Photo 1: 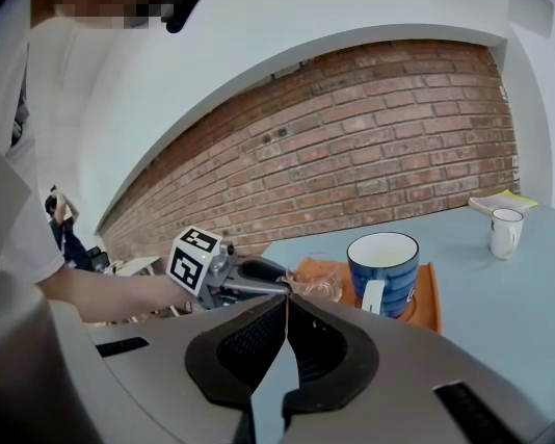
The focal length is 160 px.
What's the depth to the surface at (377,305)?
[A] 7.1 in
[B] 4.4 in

[B]

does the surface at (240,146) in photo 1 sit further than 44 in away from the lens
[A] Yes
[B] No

[B]

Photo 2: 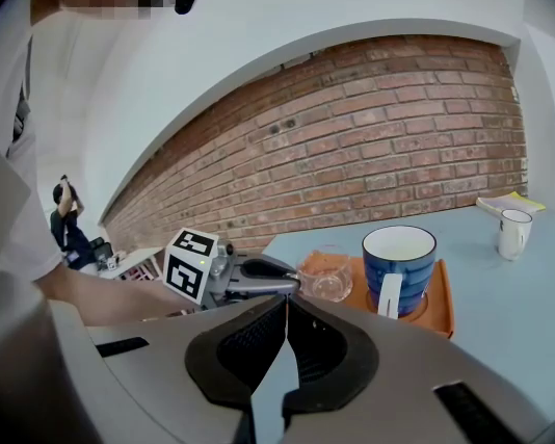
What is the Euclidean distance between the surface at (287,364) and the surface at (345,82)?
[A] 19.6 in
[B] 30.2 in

[B]

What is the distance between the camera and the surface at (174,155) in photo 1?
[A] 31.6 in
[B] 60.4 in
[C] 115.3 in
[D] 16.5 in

[A]

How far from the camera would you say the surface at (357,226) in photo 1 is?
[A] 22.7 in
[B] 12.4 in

[A]

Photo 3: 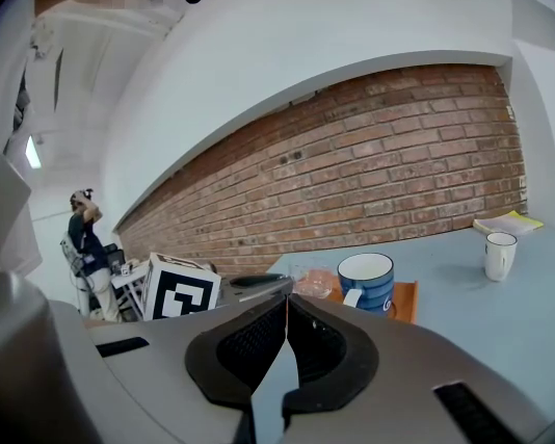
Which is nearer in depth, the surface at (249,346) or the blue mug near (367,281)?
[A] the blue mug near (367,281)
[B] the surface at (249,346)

[B]

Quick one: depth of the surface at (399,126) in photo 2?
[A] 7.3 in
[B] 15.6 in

[B]

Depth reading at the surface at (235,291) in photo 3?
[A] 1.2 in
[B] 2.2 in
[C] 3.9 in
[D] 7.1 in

[D]

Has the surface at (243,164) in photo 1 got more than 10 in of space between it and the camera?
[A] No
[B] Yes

[B]

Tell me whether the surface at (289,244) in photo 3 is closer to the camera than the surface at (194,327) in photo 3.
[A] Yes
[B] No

[B]

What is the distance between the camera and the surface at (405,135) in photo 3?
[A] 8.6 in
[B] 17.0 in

[B]

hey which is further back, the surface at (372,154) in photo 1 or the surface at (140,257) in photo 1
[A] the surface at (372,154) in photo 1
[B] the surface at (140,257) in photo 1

[B]

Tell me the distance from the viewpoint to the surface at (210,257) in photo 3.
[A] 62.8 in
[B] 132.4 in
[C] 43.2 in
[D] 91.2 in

[C]

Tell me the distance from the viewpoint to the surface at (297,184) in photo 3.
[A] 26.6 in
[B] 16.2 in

[A]

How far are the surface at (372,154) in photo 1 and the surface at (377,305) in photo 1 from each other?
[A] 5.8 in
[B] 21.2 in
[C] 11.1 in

[B]

